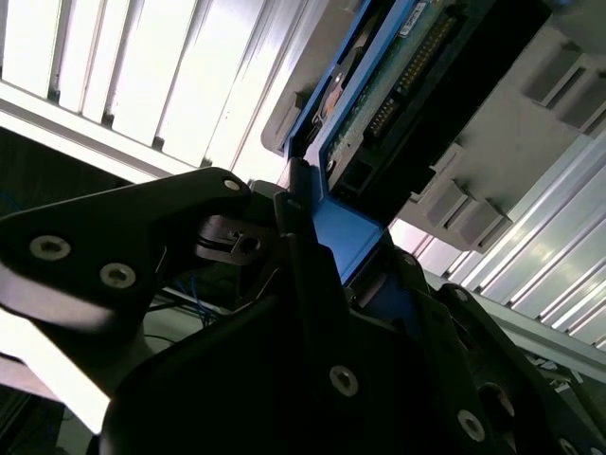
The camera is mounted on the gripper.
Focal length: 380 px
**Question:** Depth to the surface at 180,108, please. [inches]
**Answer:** Around 11.0 in

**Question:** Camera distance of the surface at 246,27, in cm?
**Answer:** Around 25.0 cm

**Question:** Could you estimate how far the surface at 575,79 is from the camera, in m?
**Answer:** Around 0.236 m

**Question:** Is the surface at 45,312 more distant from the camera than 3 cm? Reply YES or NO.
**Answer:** YES

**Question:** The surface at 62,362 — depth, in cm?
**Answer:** Around 6.2 cm

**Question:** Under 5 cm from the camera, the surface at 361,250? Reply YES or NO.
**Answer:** NO

